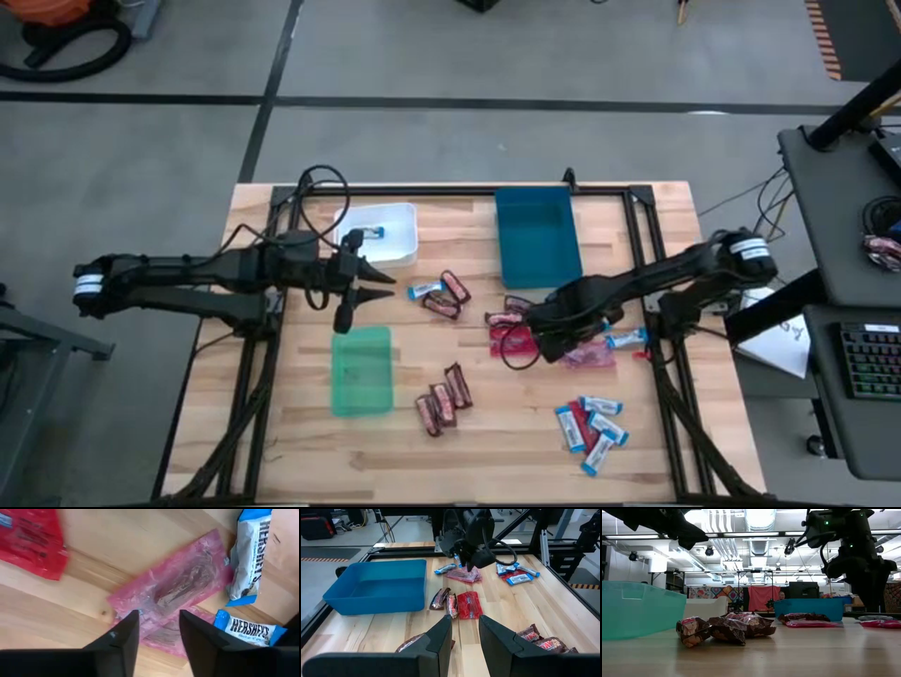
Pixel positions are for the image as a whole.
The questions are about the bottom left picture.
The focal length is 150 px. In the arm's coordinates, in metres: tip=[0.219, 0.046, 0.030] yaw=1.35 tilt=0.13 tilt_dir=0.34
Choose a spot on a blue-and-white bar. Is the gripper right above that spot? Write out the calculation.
Blue-and-white bar: pixel (252, 551)
Going straight down, the gripper lands at: (157, 591)
Offset right in the image ≈ 0.076 m
Offset up in the image ≈ 0.040 m
Image right, in the arm's axes = (cos(yaw), sin(yaw)) = (cos(1.35), sin(1.35)) = (0.219, 0.976)
Image up, in the arm's axes = (-sin(yaw), cos(yaw)) = (-0.976, 0.219)
Move = offset right × image right + offset up × image up = 0.076 × (0.219, 0.976) + 0.040 × (-0.976, 0.219) = (-0.022, 0.083) m
Goal = tip + move = (0.219, 0.046) + (-0.022, 0.083) = (0.197, 0.129) m
Distance to move = √((-0.022)² + 0.083²) = 0.086 m
Lined up (within 0.02 m)? 0.086 ≥ 0.02, so no
